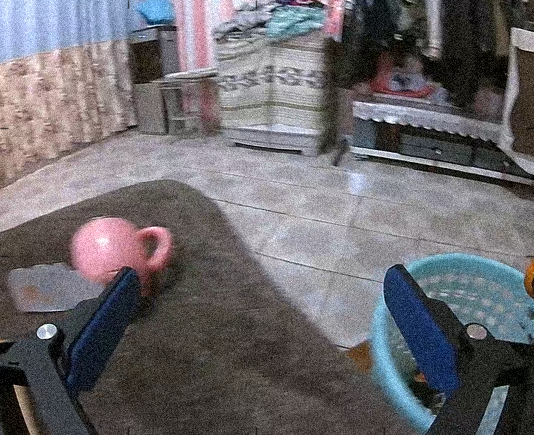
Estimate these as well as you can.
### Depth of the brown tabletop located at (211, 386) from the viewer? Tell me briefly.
The depth is 0.20 metres.

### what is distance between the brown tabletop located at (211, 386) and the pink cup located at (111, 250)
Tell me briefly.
I get 0.15 metres.

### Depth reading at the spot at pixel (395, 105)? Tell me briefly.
Estimated at 1.72 metres.

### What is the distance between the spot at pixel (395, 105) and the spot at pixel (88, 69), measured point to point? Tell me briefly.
About 2.55 metres, straight-line.

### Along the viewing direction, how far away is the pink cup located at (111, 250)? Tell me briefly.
0.25 metres, roughly.

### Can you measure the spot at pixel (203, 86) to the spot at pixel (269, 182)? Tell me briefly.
~1.26 metres

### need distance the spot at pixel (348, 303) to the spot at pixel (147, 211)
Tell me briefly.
Around 0.73 metres, point to point.

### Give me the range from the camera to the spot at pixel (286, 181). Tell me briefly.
Approximately 1.69 metres.

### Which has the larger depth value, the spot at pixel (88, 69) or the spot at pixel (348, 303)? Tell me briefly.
Farther: the spot at pixel (88, 69)

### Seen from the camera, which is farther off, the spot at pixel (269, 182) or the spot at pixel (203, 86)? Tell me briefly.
The spot at pixel (203, 86) is more distant.

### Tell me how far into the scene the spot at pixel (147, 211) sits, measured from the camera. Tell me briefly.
About 0.39 metres from the camera.

